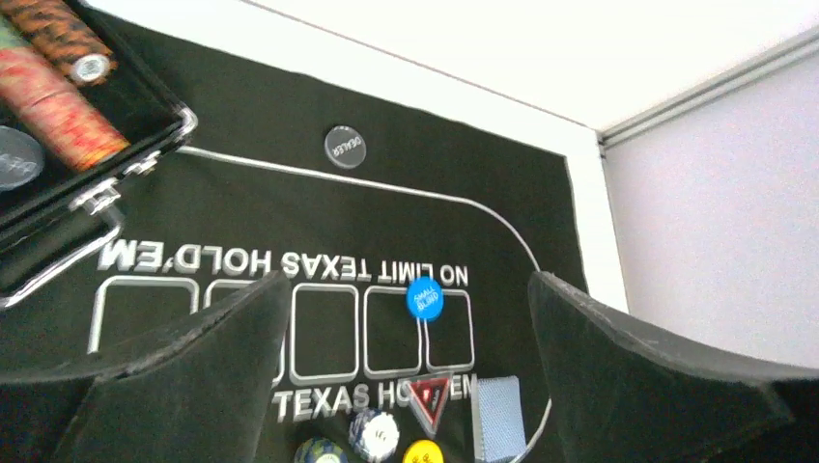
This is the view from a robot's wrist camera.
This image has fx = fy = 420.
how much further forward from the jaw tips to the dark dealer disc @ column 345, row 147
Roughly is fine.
0.31 m
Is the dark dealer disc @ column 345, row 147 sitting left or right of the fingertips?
Left
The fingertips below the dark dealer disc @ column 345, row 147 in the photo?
Yes
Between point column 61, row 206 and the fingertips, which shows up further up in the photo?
Point column 61, row 206
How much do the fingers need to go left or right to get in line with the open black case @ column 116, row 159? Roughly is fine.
0.23 m left
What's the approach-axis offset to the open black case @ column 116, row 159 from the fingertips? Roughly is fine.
0.17 m
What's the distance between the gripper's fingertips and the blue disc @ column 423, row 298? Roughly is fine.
0.35 m
